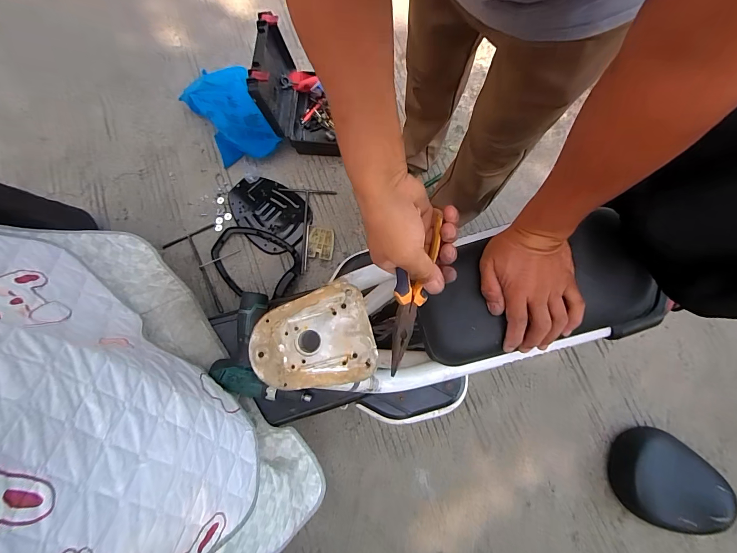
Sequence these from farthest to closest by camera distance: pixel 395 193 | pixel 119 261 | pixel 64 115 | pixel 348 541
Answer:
pixel 64 115 > pixel 348 541 > pixel 119 261 > pixel 395 193

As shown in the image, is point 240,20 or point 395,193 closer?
point 395,193

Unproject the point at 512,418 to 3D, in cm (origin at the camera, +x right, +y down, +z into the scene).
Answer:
(41.6, 41.2, 99.0)

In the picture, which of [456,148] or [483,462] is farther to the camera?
[456,148]

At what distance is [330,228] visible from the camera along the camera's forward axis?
113.9 cm

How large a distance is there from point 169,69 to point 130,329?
1126 mm

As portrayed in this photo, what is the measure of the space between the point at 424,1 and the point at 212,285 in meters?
0.931

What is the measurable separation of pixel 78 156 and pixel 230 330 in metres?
1.016

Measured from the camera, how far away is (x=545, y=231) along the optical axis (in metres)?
0.398

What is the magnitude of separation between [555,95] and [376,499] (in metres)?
1.020

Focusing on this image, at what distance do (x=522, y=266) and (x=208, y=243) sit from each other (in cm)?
100.9

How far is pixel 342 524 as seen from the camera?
92.4 cm

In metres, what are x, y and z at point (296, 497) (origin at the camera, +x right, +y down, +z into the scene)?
(-0.153, 0.470, 0.727)

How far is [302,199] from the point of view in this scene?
1.163 meters

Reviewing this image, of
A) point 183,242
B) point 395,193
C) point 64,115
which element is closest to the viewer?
point 395,193

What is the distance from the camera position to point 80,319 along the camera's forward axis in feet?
1.961

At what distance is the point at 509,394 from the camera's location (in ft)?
3.316

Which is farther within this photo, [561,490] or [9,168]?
[9,168]

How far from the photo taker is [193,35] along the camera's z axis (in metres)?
1.306

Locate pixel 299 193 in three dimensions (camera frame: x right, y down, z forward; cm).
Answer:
(-23.6, -28.5, 117.1)

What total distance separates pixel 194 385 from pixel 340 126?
0.499 m

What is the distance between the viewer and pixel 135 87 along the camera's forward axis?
1280mm

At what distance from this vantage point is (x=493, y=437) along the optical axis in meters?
0.973
